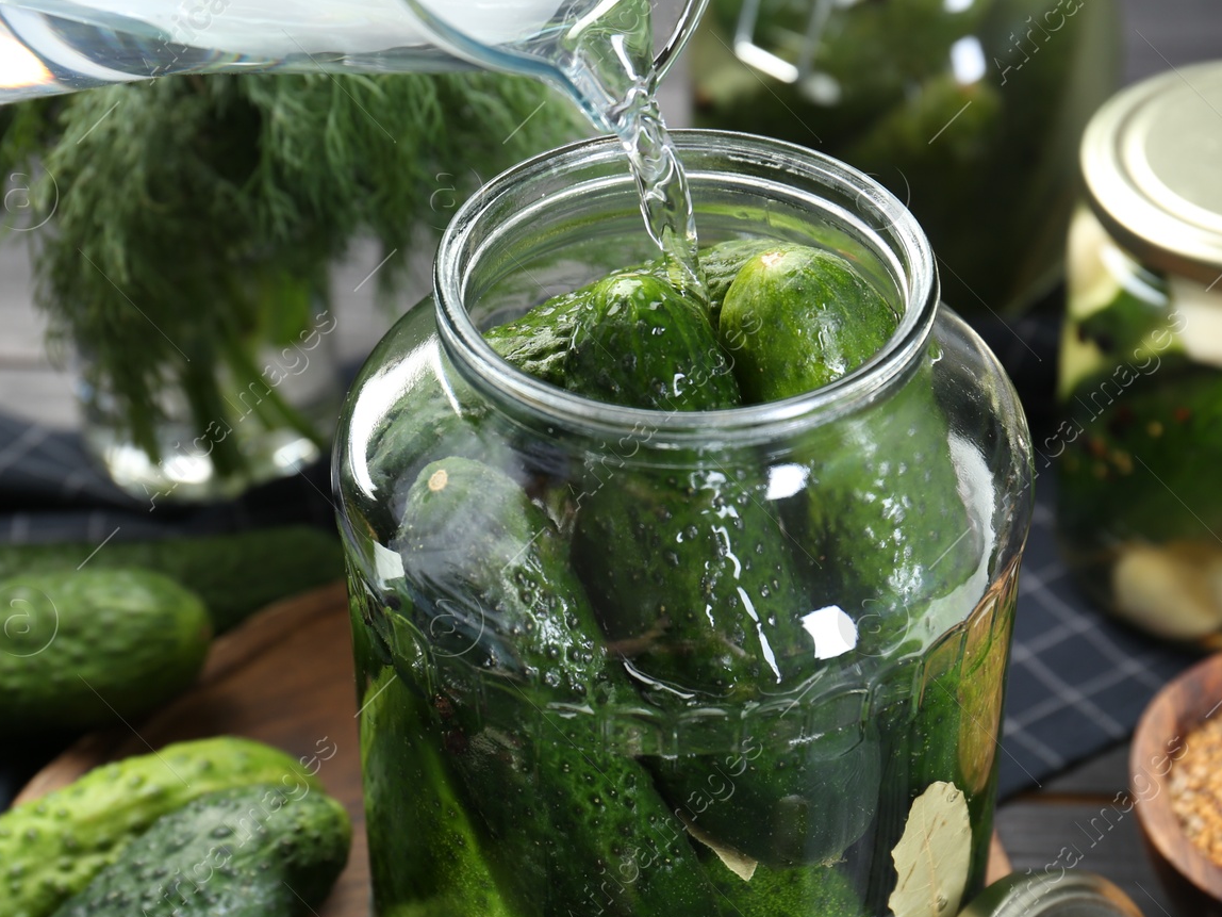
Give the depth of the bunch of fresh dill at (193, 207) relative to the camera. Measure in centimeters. The depth is 60.6 cm.
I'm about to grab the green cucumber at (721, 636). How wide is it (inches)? Approximately 1.2 in.
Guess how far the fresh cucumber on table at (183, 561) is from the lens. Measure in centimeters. Somewhere near 63.4 cm.
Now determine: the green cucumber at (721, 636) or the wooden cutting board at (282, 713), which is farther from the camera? I'd go with the wooden cutting board.
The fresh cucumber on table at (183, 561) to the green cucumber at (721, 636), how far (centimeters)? They're about 21.2 cm apart.
